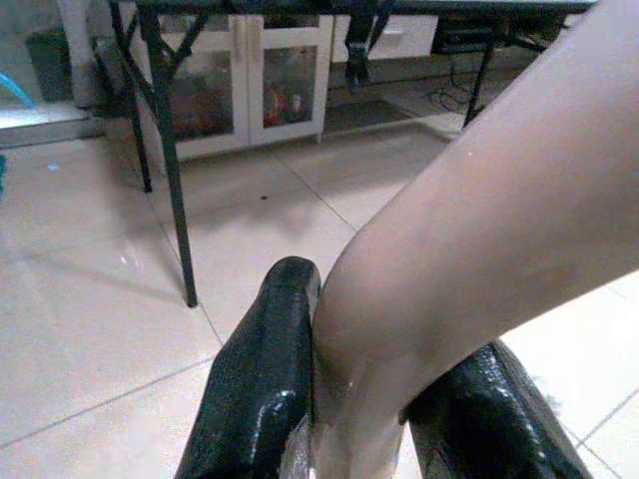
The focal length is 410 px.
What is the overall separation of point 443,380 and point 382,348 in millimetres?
10

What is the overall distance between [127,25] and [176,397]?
0.966m

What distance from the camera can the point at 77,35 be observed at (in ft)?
4.280

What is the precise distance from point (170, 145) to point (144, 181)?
628mm

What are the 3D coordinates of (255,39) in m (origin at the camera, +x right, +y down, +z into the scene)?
(-0.205, -0.631, 1.311)

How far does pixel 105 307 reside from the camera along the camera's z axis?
37.53 inches

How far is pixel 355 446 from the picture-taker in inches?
2.95

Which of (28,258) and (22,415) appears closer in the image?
(22,415)

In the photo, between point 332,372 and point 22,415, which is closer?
point 332,372

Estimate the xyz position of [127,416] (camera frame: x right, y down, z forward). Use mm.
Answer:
(-362, 344, 768)

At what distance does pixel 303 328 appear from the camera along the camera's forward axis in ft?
0.208

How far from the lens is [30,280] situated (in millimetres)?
1001

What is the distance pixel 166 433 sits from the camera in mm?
748

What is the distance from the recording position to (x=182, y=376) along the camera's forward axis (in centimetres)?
83.7

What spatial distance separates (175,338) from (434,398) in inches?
36.66

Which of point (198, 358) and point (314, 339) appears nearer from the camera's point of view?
point (314, 339)

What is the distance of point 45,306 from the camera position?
94.1cm
